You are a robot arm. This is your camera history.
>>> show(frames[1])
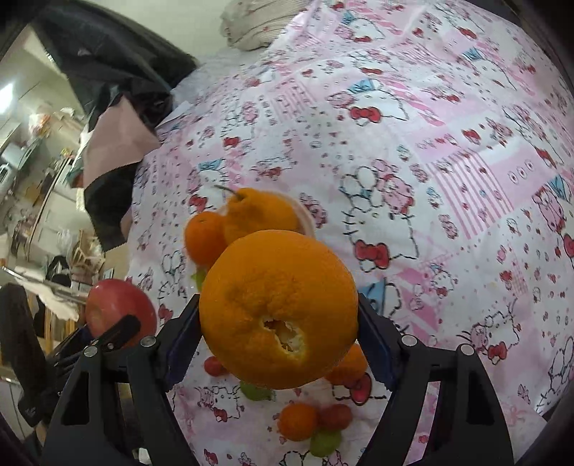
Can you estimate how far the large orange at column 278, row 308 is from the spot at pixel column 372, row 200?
8.5 inches
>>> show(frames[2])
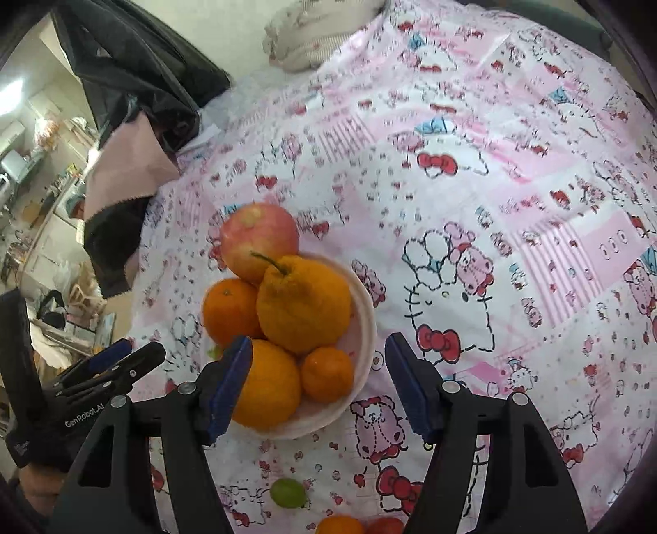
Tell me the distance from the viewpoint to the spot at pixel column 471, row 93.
12.5 inches
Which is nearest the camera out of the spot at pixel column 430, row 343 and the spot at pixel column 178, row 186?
The spot at pixel column 430, row 343
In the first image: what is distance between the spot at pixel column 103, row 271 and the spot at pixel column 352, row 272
86.3 inches
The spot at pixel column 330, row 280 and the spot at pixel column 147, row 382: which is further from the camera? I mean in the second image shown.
The spot at pixel column 147, row 382
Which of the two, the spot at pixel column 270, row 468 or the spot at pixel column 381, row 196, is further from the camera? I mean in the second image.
The spot at pixel column 381, row 196
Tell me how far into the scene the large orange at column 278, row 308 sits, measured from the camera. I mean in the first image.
3.2 inches
